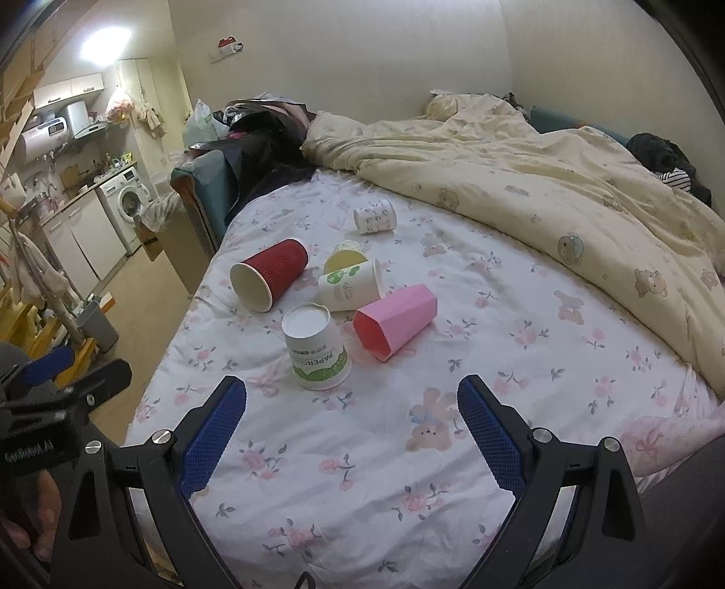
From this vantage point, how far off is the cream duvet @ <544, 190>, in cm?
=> Approximately 45.9 cm
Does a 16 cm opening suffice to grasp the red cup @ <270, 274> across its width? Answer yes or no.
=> Yes
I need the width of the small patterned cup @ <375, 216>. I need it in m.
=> Approximately 0.081 m
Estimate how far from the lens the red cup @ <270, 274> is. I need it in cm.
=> Approximately 39.3 cm
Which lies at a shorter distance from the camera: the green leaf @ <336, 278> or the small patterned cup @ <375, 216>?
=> The green leaf
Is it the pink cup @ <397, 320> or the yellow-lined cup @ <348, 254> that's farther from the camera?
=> The yellow-lined cup
